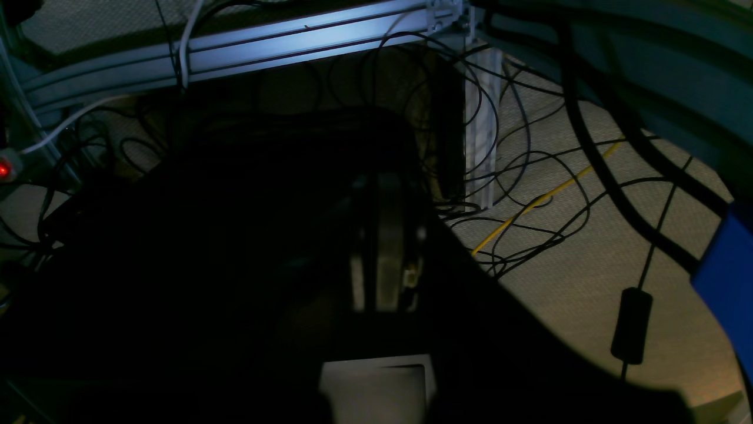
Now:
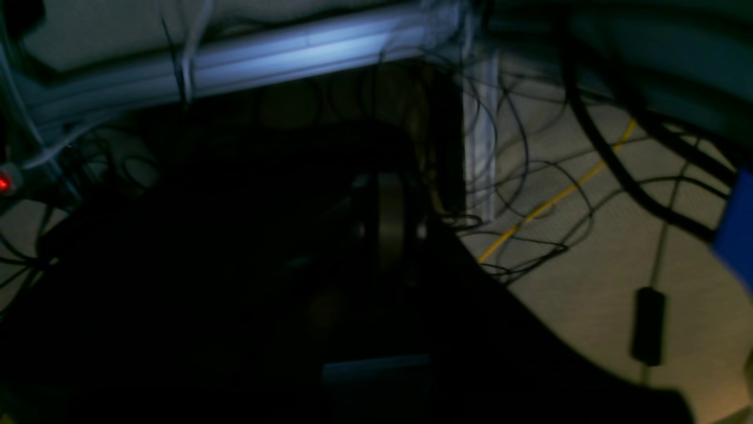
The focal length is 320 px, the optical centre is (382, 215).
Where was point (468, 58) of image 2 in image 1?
[472, 43]
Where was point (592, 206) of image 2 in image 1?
[589, 200]
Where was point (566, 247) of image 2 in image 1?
[562, 237]
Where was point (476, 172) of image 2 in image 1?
[476, 160]
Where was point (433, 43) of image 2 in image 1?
[436, 28]
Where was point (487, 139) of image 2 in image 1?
[488, 128]
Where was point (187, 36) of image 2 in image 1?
[182, 17]
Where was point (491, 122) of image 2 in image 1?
[493, 111]
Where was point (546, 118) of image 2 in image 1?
[549, 107]
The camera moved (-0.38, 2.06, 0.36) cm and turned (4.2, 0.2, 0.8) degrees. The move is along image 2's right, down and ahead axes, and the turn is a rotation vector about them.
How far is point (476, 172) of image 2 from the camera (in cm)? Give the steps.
Same point in image 1: (476, 160)
Lens distortion: small
With the camera's turn undone = (476, 160) rotated by (-4.2, -0.2, -0.8) degrees = (473, 183)
Disparity in y = 183 - 172 = 11 px
Pixels from centre = 183 - 215 = -32 px
Depth = (focal length × move down - pixels from centre × move ahead) / disparity = (320 × 2.06 - (-32) × 0.36) / 11 = (659.2 - (-11.52)) / 11 = 670.72 / 11 = 61.0 cm
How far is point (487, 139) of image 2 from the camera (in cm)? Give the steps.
Same point in image 1: (488, 128)
Lens distortion: small
With the camera's turn undone = (488, 128) rotated by (-4.2, -0.2, -0.8) degrees = (484, 151)
Disparity in y = 151 - 139 = 12 px
Pixels from centre = 151 - 215 = -64 px
Depth = (focal length × move down - pixels from centre × move ahead) / disparity = (320 × 2.06 - (-64) × 0.36) / 12 = (659.2 - (-23.04)) / 12 = 682.24 / 12 = 56.9 cm
